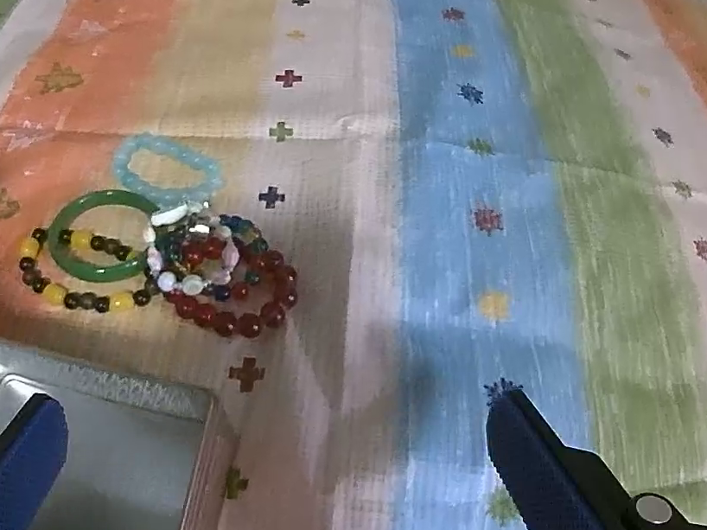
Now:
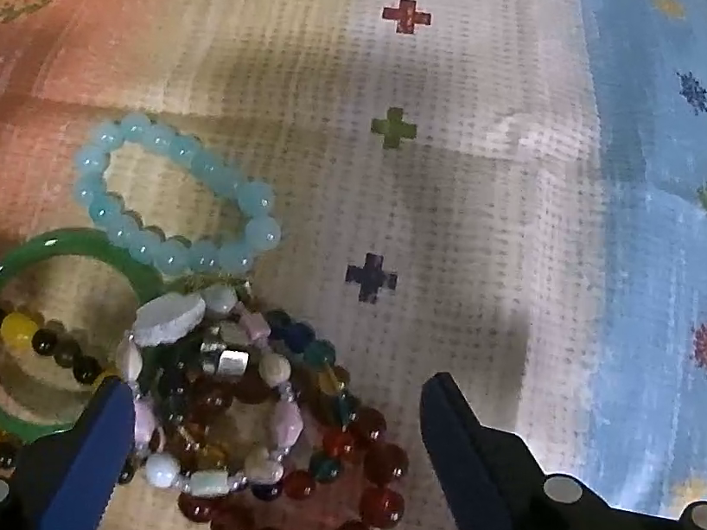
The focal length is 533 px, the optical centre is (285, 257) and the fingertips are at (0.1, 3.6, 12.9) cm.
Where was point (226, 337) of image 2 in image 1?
[198, 218]
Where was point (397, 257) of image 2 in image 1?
[284, 186]
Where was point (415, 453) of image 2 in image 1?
[300, 270]
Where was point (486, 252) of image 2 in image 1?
[330, 179]
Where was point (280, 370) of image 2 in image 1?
[226, 232]
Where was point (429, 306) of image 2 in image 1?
[302, 206]
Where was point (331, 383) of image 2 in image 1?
[252, 236]
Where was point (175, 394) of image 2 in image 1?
[172, 247]
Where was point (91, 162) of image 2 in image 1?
[120, 160]
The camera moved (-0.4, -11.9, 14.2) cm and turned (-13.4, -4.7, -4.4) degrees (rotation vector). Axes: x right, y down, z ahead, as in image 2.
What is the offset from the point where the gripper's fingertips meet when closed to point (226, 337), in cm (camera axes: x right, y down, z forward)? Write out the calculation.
Same point in image 1: (198, 218)
Lens distortion: small
With the camera's turn undone = (198, 218) rotated by (13.4, 4.7, 4.4) degrees = (248, 84)
Shift in y = 84 - 337 = -253 px
Pixels from centre = 84 - 257 = -173 px
Depth = (focal length · move down - pixels from centre · move ahead) / shift = (533 · (-11.9) - (-173) · 14.2) / (-253) = (-6342.7 - (-2456.6)) / (-253) = -3886.1 / (-253) = 15.4 cm
Right of the camera = (x - centre x) · depth / focal length = (226 - 285) · 15.4 / 533 = -1.7 cm
Down from the camera = (y - centre y) · depth / focal length = (337 - 257) · 15.4 / 533 = 2.3 cm
From the fingertips = (right, down, depth) - fingertips = (-1.7, 2.3, 15.4) - (0.1, 3.6, 12.9) = (-1.8, -1.3, 2.5) cm
Between the fingers? no
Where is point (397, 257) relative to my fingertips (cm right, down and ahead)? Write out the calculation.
Same point in image 1: (284, 186)
Lens distortion: small
With the camera's turn undone = (284, 186) rotated by (13.4, 4.7, 4.4) degrees = (340, 54)
Shift in y = 54 - 257 = -203 px
Pixels from centre = 54 - 257 = -203 px
Depth = (focal length · move down - pixels from centre · move ahead) / shift = (533 · (-11.9) - (-203) · 14.2) / (-203) = (-6342.7 - (-2882.6)) / (-203) = -3460.1 / (-203) = 17.0 cm
Right of the camera = (x - centre x) · depth / focal length = (397 - 285) · 17.0 / 533 = 3.6 cm
Down from the camera = (y - centre y) · depth / focal length = (257 - 257) · 17.0 / 533 = 0.0 cm
From the fingertips = (right, down, depth) - fingertips = (3.6, 0.0, 17.0) - (0.1, 3.6, 12.9) = (3.5, -3.6, 4.1) cm
Between the fingers? no
